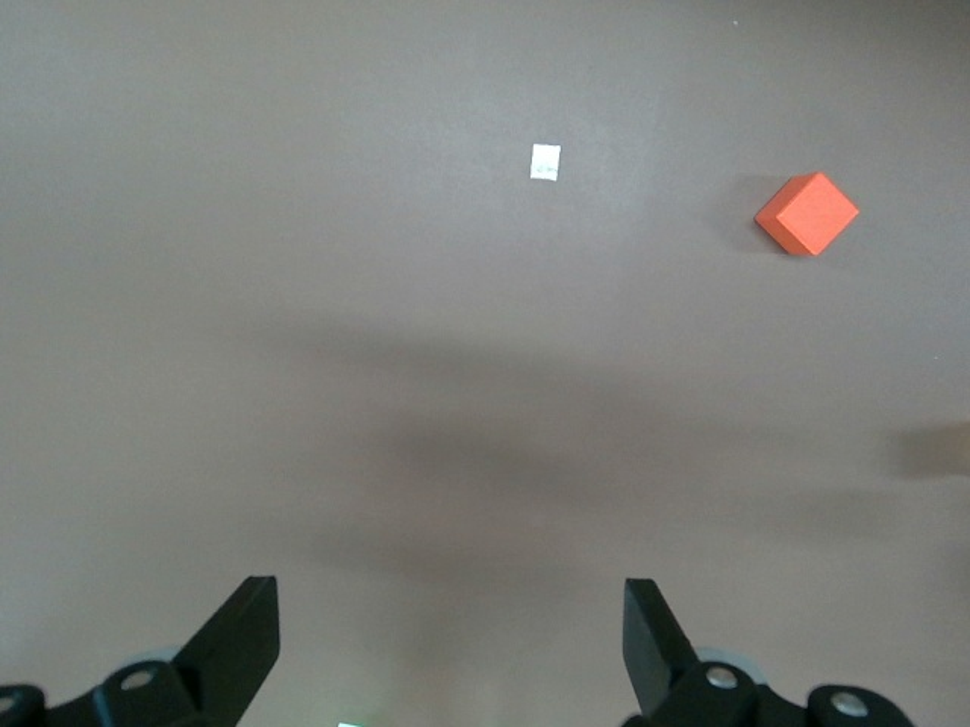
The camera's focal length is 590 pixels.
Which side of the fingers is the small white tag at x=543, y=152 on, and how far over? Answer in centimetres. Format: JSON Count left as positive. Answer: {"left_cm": -5.7}
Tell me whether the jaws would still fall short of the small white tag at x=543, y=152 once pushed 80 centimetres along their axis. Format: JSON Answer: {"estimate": false}
